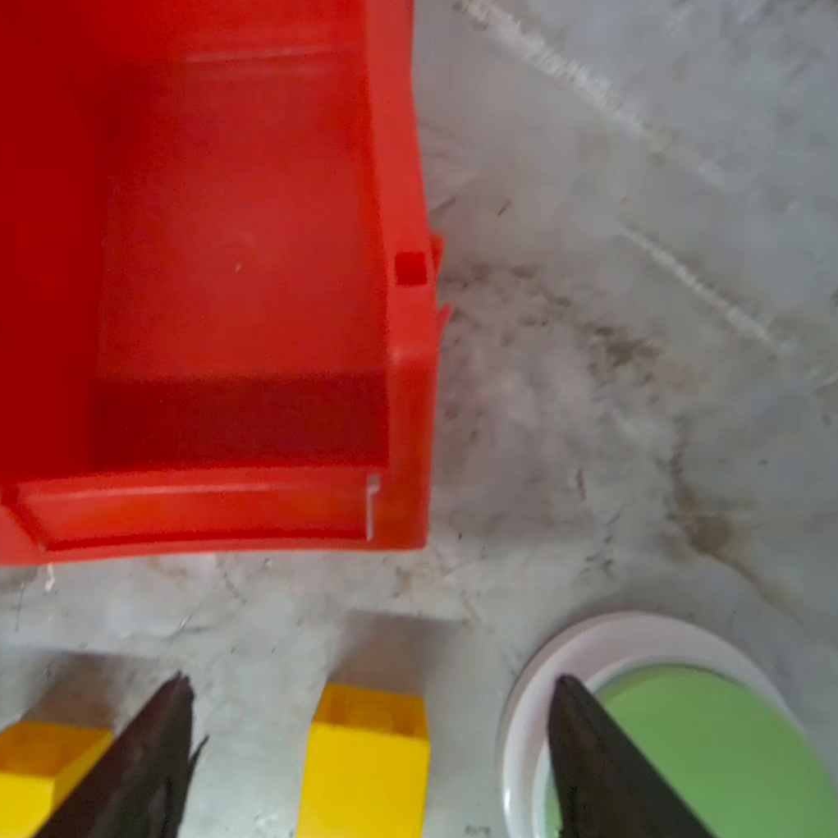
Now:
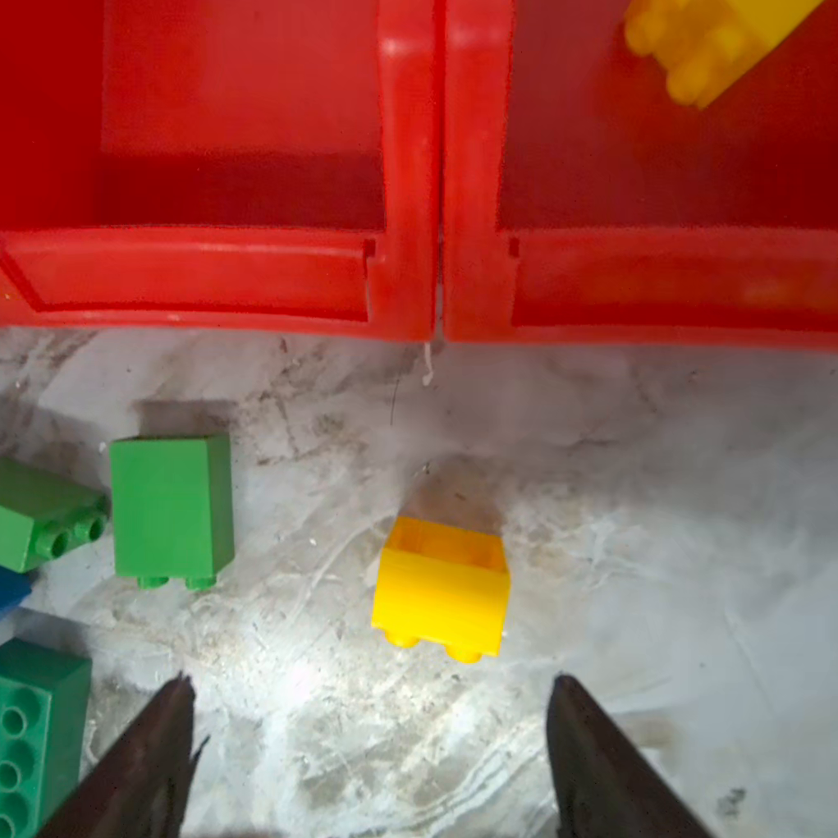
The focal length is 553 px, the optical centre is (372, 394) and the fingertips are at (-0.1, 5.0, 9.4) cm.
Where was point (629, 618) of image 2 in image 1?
[227, 795]
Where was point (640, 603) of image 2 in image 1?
[236, 779]
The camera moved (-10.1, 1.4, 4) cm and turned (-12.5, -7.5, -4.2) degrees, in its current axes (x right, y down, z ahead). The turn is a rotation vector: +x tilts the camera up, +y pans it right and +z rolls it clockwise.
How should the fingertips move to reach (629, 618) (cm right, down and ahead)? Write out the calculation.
In image 1: (227, 795)
Lens distortion: small
With the camera's turn undone = (227, 795) rotated by (12.5, 7.5, 4.2) degrees = (294, 619)
Disparity in x = 294 − 629 = -335 px
Pixels from centre = 294 − 372 = -78 px
Depth = (focal length × move right − pixels from centre × move ahead) ÷ disparity = (553 × (-10.1) − (-78) × 4) ÷ (-335) = (-5585.3 − (-312)) ÷ (-335) = -5273.3 ÷ (-335) = 15.7 cm
Right of the camera ≈ 7.3 cm
Down from the camera ≈ 6.0 cm
From the fingertips = (right, down, depth) − fingertips = (7.3, 6.0, 15.7) − (-0.1, 5.0, 9.4) = (7.4, 1.0, 6.3) cm
Between the fingers? no
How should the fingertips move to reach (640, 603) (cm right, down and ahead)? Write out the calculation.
In image 1: (236, 779)
Lens distortion: small
With the camera's turn undone = (236, 779) rotated by (12.5, 7.5, 4.2) degrees = (302, 608)
Disparity in x = 302 − 640 = -338 px
Pixels from centre = 302 − 372 = -70 px
Depth = (focal length × move right − pixels from centre × move ahead) ÷ disparity = (553 × (-10.1) − (-70) × 4) ÷ (-338) = (-5585.3 − (-280)) ÷ (-338) = -5305.3 ÷ (-338) = 15.7 cm
Right of the camera ≈ 7.6 cm
Down from the camera ≈ 5.6 cm
From the fingertips = (right, down, depth) − fingertips = (7.6, 5.6, 15.7) − (-0.1, 5.0, 9.4) = (7.7, 0.6, 6.3) cm
Between the fingers? no
